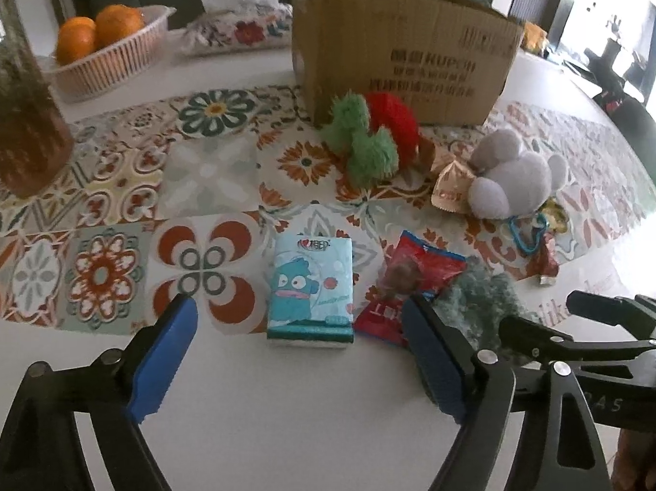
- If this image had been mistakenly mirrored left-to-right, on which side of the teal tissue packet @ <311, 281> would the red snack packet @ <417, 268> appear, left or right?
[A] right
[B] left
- B
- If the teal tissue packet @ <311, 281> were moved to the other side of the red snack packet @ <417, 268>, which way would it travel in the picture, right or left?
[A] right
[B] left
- A
